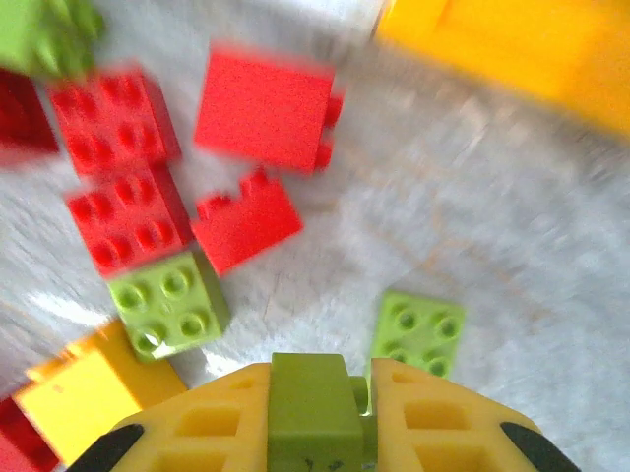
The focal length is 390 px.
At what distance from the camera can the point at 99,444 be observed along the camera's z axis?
5.8 cm

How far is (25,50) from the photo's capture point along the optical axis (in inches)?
4.44

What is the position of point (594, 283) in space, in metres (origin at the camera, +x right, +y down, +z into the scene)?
(0.117, 0.020, 0.160)

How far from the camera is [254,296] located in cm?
15.4

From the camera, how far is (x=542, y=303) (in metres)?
0.16

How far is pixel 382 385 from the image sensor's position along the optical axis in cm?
7.7

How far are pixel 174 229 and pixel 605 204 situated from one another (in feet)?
0.56

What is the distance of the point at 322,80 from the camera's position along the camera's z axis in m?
0.12

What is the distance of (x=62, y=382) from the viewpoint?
122 millimetres

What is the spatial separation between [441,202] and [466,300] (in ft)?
0.14

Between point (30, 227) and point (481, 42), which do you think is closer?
point (481, 42)

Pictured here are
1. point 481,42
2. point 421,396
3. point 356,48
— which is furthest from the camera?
point 356,48

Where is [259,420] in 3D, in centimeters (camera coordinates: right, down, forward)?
(-1.0, 3.1, 6.4)

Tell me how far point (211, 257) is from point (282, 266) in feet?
0.13

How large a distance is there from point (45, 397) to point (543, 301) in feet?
0.62

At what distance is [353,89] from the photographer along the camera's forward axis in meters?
0.15

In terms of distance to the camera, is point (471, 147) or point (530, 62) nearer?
point (530, 62)
